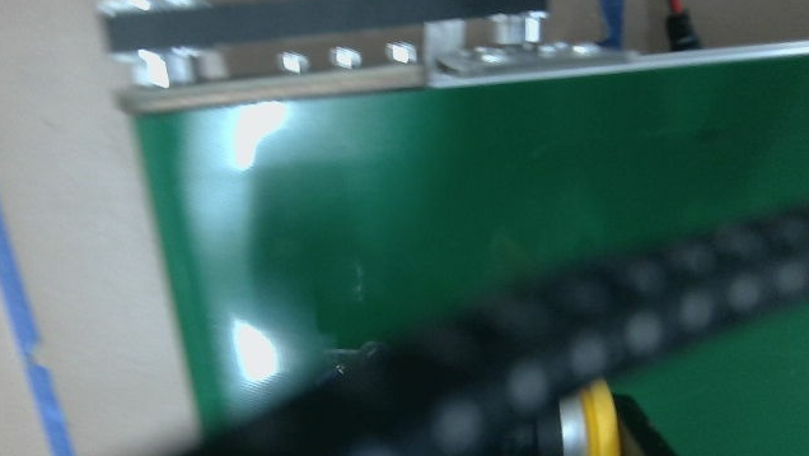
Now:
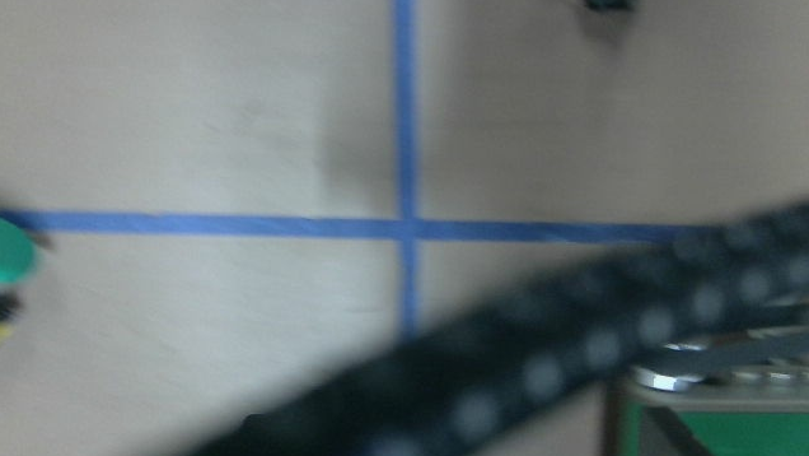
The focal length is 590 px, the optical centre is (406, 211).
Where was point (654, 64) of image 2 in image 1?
out of view
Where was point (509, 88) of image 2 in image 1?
out of view
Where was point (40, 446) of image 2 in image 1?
out of view
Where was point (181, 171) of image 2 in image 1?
out of view
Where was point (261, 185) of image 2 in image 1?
out of view
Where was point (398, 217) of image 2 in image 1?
out of view
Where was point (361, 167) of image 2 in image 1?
out of view
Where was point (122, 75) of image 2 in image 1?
out of view
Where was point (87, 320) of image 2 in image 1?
out of view
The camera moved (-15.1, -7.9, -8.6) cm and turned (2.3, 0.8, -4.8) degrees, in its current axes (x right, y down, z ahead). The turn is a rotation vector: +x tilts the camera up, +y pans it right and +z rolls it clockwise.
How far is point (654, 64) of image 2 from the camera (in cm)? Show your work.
In image 1: out of view, so can't triangulate
Depth ≈ 27.0 cm
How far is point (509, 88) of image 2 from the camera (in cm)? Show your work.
In image 1: out of view, so can't triangulate
Depth ≈ 27.2 cm
